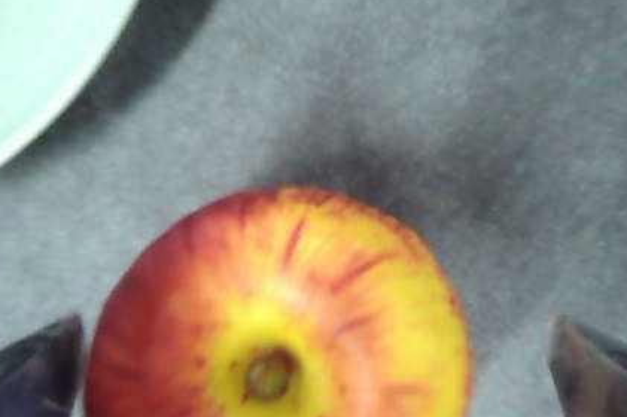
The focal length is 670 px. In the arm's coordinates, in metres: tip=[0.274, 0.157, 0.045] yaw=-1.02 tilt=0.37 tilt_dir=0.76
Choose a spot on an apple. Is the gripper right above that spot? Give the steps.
Apple: at (280, 368)
Going straight down, the gripper lands at: (321, 333)
Gap right in the picture: about -0.005 m
Gap up in the picture: about -0.003 m
Picture right, in the arm's axes = (cos(yaw), sin(yaw)) = (cos(-1.02), sin(-1.02)) = (0.523, -0.852)
Picture up, in the arm's axes = (-sin(yaw), cos(yaw)) = (0.852, 0.523)
Move = gap right * picture right + gap up * picture up = -0.005 * (0.523, -0.852) + (-0.003) * (0.852, 0.523) = (-0.005, 0.003) m
Goal = tip + move = (0.274, 0.157) + (-0.005, 0.003) = (0.269, 0.160) m
Distance to move = sqrt((-0.005)^2 + 0.003^2) = 0.006 m
Lined up (within 0.02 m)? 0.006 < 0.02, so yes
